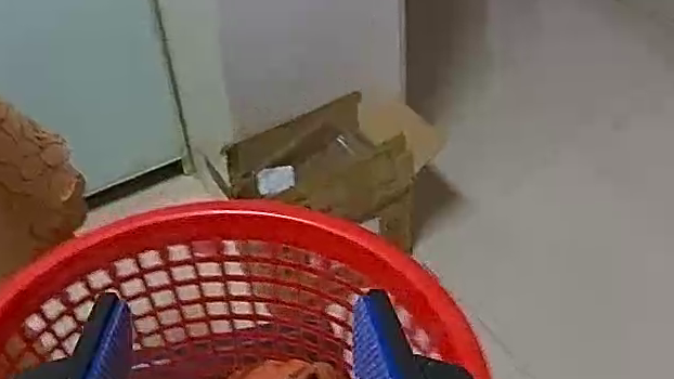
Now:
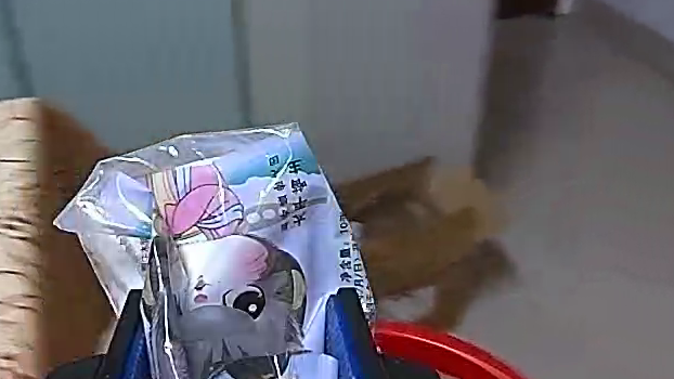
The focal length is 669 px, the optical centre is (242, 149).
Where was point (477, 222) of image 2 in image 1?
[411, 150]
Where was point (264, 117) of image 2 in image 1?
[184, 68]
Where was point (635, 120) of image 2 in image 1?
[575, 43]
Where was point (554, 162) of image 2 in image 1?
[494, 91]
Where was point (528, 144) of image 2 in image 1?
[466, 76]
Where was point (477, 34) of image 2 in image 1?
out of view
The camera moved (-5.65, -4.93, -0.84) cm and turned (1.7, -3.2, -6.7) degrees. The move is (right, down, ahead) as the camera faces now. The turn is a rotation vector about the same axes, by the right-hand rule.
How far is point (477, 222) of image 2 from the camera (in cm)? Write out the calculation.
Same point in image 1: (411, 150)
Lens distortion: too large to triangulate
Depth by eye ≈ 98.8 cm
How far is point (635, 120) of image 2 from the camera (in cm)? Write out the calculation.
Same point in image 1: (575, 43)
Lens distortion: too large to triangulate
Depth by eye ≈ 158.0 cm
